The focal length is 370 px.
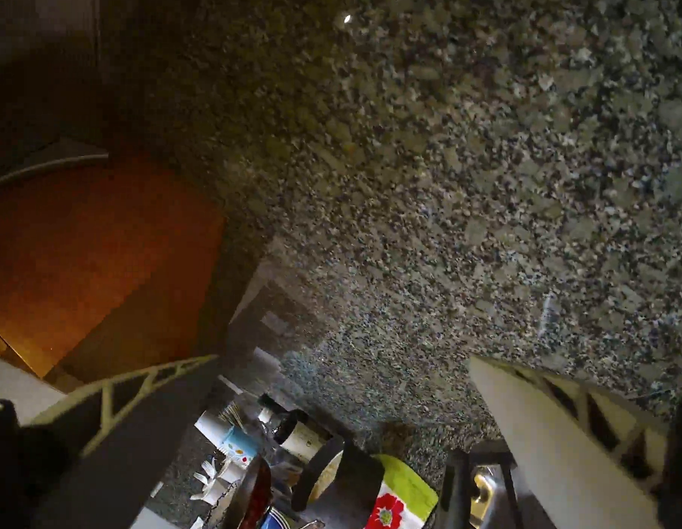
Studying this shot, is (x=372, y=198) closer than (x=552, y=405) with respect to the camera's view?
No

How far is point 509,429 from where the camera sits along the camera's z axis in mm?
83

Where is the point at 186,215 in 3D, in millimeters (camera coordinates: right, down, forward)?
(-197, -63, 459)

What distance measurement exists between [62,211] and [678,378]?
0.658 m

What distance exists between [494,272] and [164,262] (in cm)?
35.9

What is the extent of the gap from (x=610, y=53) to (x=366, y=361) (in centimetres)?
48.3

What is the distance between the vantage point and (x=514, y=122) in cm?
22.0

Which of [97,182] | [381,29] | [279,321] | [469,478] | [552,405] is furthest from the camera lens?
[279,321]

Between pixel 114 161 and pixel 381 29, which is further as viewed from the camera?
pixel 114 161

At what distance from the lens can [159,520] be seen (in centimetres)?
82.8

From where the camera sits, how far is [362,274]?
41.4 centimetres

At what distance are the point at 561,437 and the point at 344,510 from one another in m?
0.579

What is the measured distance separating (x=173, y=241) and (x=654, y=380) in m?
0.528

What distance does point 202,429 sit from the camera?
113.5 cm

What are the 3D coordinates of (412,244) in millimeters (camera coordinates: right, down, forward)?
(67, -18, 341)

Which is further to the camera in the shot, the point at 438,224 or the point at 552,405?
the point at 438,224

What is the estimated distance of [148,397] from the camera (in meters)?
0.076

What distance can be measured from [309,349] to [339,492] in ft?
0.761

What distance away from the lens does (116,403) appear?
0.073m

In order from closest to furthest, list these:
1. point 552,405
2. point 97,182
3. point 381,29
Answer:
point 552,405, point 381,29, point 97,182

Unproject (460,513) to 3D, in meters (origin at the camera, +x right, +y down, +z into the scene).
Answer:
(0.064, 0.132, 0.180)

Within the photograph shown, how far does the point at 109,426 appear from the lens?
2.60 inches

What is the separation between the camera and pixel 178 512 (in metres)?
1.310
